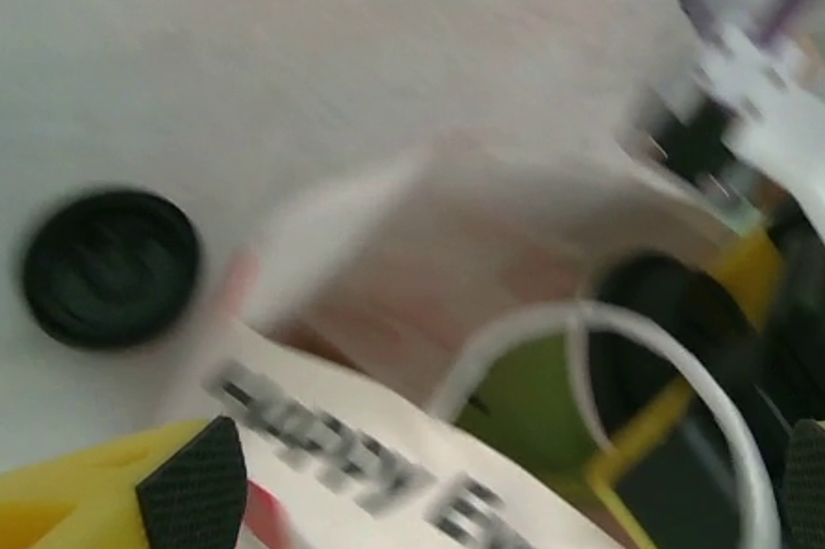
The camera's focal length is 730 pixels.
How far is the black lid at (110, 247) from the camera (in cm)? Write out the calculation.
Actual size ≈ 8.7 cm
Opposite edges: (110, 190), (110, 347)
Apparent size = 347 − 190 = 157 px
Depth = focal length × actual size / apparent size = 730 × 8.7 / 157 = 40.5 cm
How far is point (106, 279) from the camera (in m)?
0.401
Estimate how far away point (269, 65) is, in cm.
54.9
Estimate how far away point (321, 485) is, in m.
0.215
